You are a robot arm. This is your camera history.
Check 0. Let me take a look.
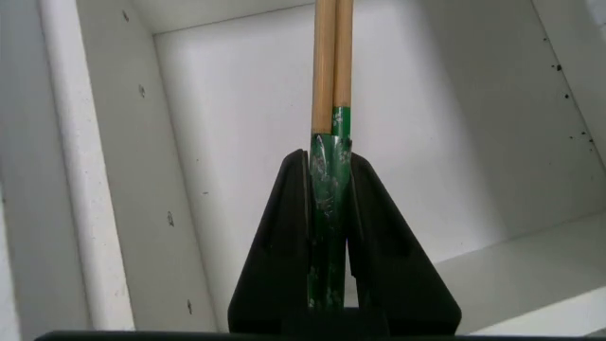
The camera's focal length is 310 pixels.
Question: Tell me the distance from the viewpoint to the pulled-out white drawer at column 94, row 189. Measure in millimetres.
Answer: About 158 mm

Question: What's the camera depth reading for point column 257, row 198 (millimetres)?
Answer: About 275 mm

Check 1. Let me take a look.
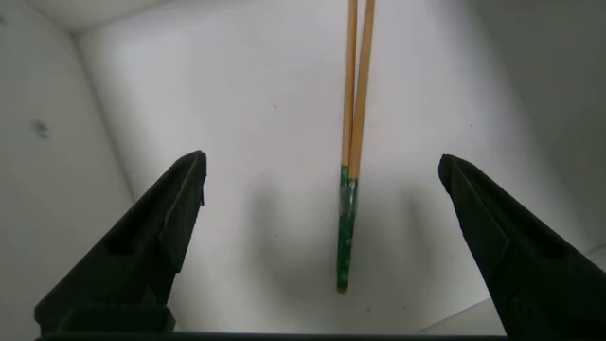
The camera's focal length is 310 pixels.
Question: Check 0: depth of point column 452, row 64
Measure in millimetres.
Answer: About 314 mm

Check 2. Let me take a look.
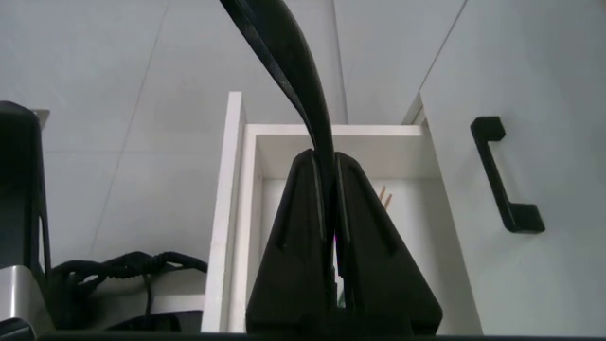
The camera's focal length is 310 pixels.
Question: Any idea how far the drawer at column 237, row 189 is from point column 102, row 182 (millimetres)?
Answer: About 788 mm

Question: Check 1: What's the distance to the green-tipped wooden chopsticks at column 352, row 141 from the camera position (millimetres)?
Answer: About 216 mm

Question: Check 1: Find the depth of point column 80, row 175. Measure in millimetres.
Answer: About 174 mm

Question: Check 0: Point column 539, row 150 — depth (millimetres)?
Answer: About 299 mm

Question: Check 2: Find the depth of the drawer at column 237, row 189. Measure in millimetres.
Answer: About 391 mm

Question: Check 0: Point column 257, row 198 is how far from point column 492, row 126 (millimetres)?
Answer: About 239 mm

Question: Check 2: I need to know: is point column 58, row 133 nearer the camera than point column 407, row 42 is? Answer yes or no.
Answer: No

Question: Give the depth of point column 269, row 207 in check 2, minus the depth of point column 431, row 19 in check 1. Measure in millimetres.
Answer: 283 mm

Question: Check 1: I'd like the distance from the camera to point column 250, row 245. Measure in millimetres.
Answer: About 206 mm

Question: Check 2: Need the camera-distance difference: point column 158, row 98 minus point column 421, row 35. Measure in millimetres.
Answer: About 760 mm

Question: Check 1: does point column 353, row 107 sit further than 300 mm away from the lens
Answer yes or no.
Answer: No

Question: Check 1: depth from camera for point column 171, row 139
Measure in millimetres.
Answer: About 216 mm

